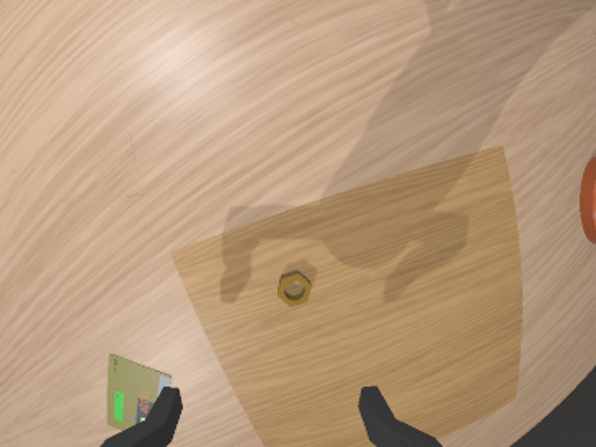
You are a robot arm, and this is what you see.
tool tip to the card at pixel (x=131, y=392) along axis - 5.9 centimeters
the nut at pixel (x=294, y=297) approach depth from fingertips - 5.7 centimeters
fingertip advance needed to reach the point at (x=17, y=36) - 7.4 centimeters
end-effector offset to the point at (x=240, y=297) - left: 1.9 centimeters, up: 3.3 centimeters, forward: 6.2 centimeters
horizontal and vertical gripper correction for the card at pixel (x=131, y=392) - left: 11.4 centimeters, down: 5.3 centimeters
